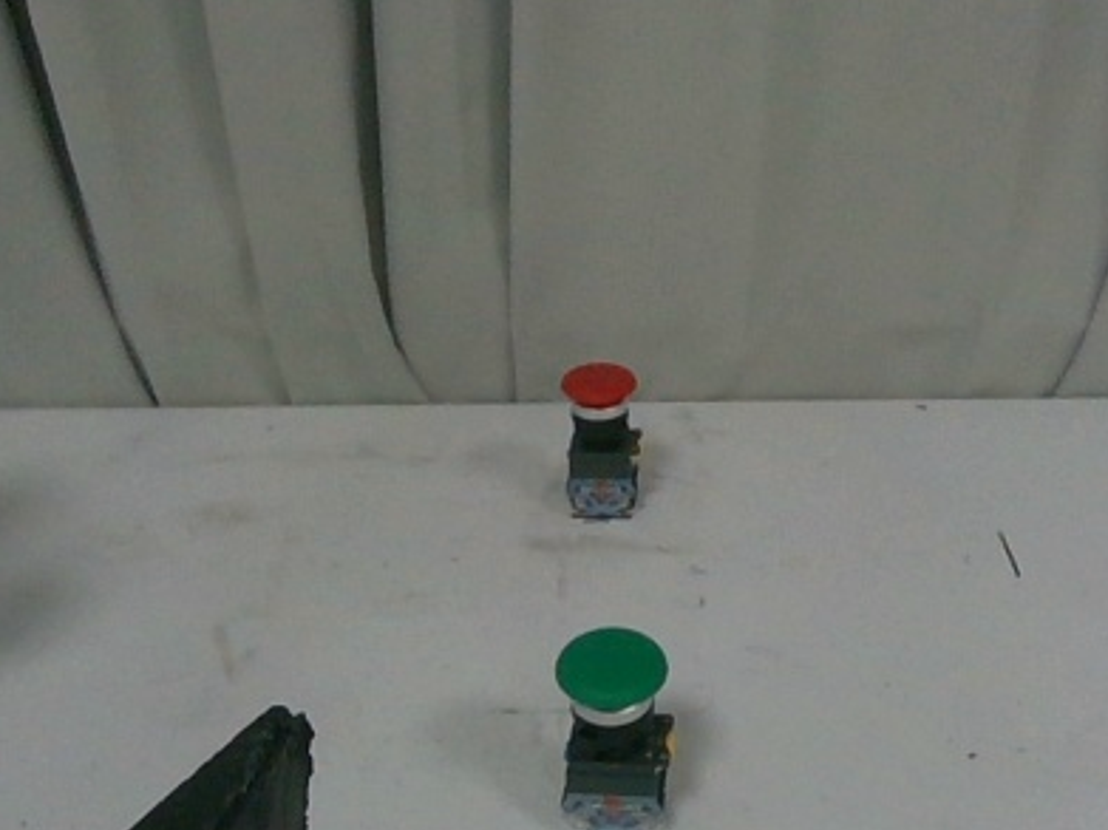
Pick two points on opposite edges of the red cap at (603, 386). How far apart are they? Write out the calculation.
Actual size ~ 3.7 cm
Endpoints: (562, 386), (636, 386)
Apparent size = 636 - 562 = 74 px
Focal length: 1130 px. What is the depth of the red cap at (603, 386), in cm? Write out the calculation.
Distance from the camera = focal length * actual size / apparent size = 1130 * 3.7 / 74 = 56.5 cm
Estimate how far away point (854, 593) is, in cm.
53.8
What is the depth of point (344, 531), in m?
0.59
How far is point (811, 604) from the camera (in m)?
0.53
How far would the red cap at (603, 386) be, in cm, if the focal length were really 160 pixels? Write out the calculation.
Distance from the camera = focal length * actual size / apparent size = 160 * 3.7 / 74 = 8.0 cm
